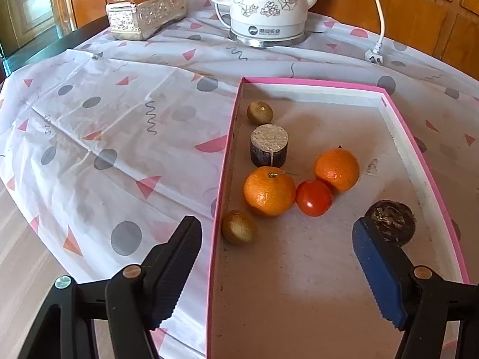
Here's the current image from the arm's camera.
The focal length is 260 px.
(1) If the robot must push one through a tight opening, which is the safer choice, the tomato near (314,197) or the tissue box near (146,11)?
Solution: the tomato
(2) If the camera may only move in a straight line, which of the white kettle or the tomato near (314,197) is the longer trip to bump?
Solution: the white kettle
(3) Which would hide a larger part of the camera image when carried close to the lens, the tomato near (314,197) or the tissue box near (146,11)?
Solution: the tissue box
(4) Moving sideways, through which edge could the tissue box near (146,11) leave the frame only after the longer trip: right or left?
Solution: right
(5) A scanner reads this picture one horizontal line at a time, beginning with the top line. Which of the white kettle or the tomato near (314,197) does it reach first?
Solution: the white kettle
